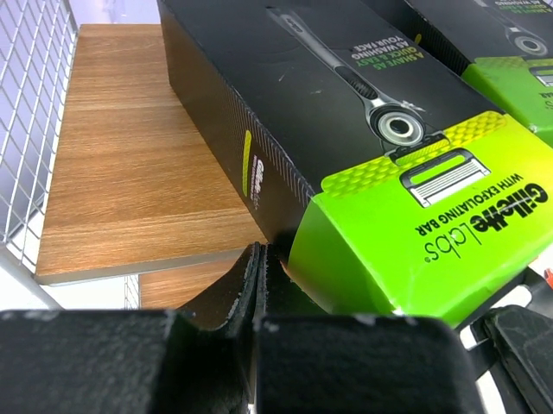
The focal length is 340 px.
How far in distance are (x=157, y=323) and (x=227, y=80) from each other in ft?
0.378

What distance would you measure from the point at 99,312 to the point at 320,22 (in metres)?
0.166

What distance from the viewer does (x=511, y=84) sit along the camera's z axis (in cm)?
14.8

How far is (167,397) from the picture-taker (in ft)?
0.109

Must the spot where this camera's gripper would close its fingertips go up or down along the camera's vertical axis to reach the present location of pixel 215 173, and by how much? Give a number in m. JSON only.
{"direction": "up", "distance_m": 0.035}

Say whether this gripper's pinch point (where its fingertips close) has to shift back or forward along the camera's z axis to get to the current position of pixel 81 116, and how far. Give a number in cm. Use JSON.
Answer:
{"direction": "forward", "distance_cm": 3.0}

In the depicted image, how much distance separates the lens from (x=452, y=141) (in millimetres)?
122

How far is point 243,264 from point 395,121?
0.248ft

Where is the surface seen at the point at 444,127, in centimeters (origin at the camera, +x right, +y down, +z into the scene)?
(6.3, -3.1, 12.6)

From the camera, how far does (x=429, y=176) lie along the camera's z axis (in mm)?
111

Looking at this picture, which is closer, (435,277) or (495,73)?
(435,277)

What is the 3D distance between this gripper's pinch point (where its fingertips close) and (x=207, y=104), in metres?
0.071

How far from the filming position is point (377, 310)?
0.306 feet

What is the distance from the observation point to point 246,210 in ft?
0.520

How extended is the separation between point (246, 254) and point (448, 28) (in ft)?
0.501

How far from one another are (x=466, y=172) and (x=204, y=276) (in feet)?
1.055

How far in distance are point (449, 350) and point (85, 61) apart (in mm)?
243

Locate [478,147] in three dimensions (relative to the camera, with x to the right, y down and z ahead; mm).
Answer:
(73, -23, 121)

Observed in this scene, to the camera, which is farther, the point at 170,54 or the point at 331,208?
the point at 170,54

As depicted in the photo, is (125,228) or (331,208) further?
(125,228)

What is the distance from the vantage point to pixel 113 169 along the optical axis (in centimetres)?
16.2

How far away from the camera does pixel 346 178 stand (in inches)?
4.23

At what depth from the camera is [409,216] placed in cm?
10.1

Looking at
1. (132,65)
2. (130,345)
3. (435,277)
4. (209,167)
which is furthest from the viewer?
(132,65)

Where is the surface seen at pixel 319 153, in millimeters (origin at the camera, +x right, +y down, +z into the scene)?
(15, -19, 112)

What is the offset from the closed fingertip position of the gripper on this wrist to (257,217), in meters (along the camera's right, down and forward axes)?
(-0.003, -0.014, 0.002)

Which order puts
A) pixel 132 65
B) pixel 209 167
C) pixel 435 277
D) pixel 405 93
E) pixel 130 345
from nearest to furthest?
pixel 130 345 → pixel 435 277 → pixel 405 93 → pixel 209 167 → pixel 132 65
